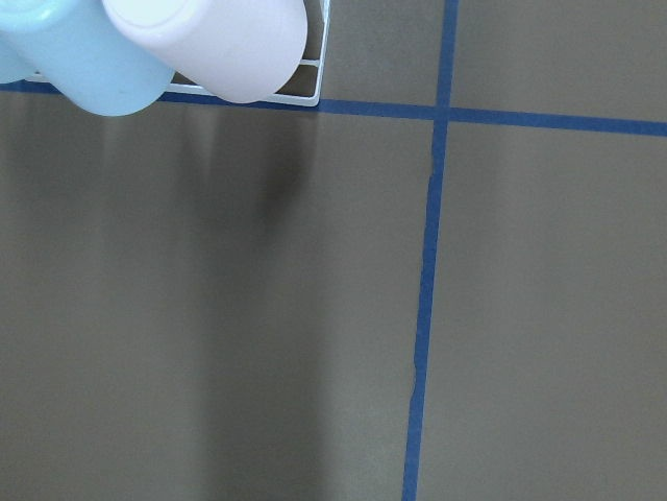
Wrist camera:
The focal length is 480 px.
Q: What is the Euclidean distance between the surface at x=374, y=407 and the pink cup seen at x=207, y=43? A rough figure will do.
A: roughly 10 in
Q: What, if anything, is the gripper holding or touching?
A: The gripper is not visibly holding or touching anything.
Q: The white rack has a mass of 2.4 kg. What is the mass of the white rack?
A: 2.4 kg
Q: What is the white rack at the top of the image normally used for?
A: Holding or drying dishware
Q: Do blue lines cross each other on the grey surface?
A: Yes, they do
